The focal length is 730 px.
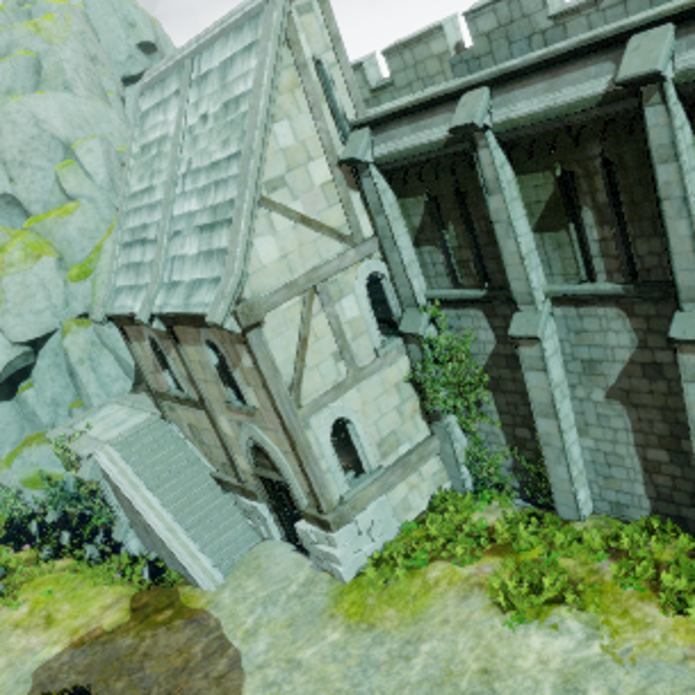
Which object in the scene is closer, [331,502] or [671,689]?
[671,689]

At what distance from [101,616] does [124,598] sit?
2.71ft

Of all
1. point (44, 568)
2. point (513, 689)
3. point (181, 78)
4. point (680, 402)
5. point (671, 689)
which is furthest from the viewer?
point (44, 568)

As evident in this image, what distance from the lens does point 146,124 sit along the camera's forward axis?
22.4 meters

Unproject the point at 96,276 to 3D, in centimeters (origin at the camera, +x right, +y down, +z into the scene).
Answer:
(-973, -266, 2833)

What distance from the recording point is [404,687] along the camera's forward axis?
1438cm

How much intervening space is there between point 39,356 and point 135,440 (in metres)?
8.55

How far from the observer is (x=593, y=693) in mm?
12378

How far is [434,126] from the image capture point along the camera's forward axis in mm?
15932

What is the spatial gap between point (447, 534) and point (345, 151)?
9578 millimetres

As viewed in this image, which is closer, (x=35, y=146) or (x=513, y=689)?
(x=513, y=689)

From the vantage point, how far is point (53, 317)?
93.8 feet

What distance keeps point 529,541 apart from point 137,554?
13.5 metres

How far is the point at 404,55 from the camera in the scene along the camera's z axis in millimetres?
20547

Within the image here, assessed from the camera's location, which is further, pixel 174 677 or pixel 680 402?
pixel 174 677

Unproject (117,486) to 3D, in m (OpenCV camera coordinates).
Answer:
(-7.19, 4.37, 22.35)

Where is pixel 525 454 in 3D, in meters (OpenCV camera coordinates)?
(4.41, 2.71, 18.11)

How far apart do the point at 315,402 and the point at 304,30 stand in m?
8.59

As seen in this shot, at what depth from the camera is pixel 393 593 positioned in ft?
56.0

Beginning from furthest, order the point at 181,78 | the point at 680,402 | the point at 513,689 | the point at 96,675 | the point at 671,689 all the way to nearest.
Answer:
the point at 181,78 → the point at 96,675 → the point at 680,402 → the point at 513,689 → the point at 671,689

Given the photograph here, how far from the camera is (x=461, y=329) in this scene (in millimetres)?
18242

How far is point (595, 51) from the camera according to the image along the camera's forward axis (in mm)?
12478

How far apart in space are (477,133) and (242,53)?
6403 mm
